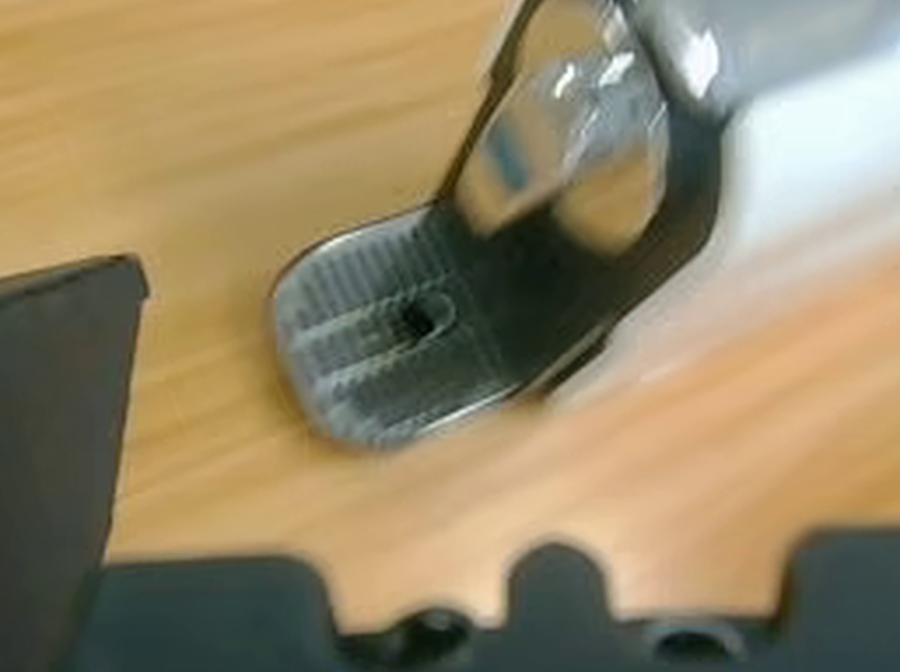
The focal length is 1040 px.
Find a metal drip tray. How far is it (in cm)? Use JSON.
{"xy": [386, 348], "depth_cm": 39.1}
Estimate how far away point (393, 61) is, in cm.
46.2
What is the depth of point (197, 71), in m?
0.429
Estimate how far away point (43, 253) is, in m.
0.385
